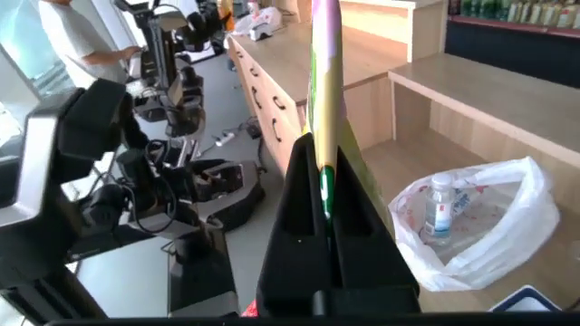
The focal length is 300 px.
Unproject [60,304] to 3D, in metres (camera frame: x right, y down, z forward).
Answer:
(-0.220, 0.136, 0.288)

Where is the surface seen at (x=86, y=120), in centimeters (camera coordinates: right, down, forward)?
(-13.5, -2.8, 19.9)

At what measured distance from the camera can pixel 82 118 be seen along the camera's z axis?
7.85 inches

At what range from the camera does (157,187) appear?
614 mm

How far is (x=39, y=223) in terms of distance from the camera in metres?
0.230

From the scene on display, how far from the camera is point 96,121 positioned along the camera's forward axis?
20.2cm

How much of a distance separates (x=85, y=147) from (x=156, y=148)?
0.449 meters

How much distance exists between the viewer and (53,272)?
10.49 inches

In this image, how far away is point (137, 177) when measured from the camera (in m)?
0.585

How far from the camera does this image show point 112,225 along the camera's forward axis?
0.612m

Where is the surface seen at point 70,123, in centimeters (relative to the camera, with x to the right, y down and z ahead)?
(-14.2, -2.6, 19.3)

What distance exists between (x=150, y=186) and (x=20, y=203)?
39.6 centimetres

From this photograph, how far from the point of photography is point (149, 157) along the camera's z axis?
0.601 m

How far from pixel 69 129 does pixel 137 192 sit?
0.441m

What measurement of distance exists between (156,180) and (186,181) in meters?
0.059

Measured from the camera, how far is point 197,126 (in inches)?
52.50
